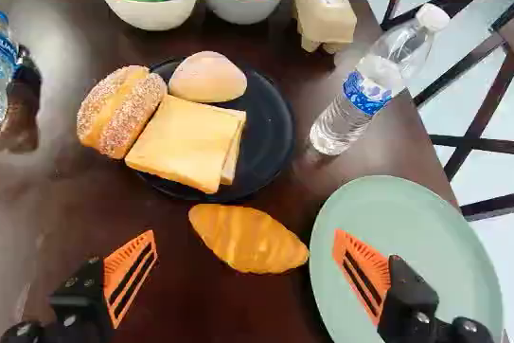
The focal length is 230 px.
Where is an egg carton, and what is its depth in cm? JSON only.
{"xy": [324, 12], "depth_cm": 38.6}
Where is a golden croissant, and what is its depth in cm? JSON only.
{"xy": [248, 238], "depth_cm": 23.4}
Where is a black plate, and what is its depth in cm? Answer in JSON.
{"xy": [264, 160], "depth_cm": 31.8}
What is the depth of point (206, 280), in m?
0.251
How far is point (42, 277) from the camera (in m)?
0.228
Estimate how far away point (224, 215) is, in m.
0.249
